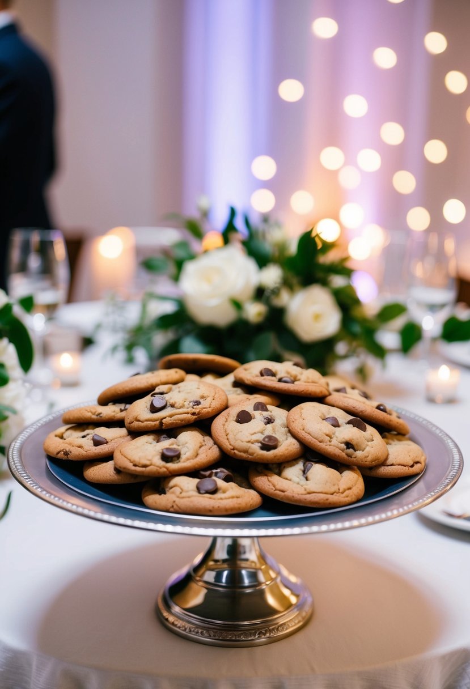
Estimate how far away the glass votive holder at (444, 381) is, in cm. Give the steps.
Edge pixels: (442, 363), (442, 403)
True size: about 8.2 cm
Apparent size = 403 - 363 = 40 px
Focal length: about 730 px
Depth = focal length * true size / apparent size = 730 * 8.2 / 40 = 149.6 cm
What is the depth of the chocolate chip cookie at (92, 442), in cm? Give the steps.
Edge pixels: (45, 438), (129, 438)
True size: about 8.6 cm
Apparent size = 129 - 45 = 84 px
Depth = focal length * true size / apparent size = 730 * 8.6 / 84 = 74.7 cm
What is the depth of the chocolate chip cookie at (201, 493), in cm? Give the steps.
Edge pixels: (141, 495), (260, 496)
True size: about 10.8 cm
Apparent size = sqrt((260 - 141)^2 + (496 - 495)^2) = 119 px
Depth = focal length * true size / apparent size = 730 * 10.8 / 119 = 66.3 cm
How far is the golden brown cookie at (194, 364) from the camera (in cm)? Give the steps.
Edge pixels: (158, 362), (239, 365)
True size: about 10.2 cm
Apparent size = sqrt((239 - 158)^2 + (365 - 362)^2) = 81 px
Depth = focal length * true size / apparent size = 730 * 10.2 / 81 = 91.9 cm
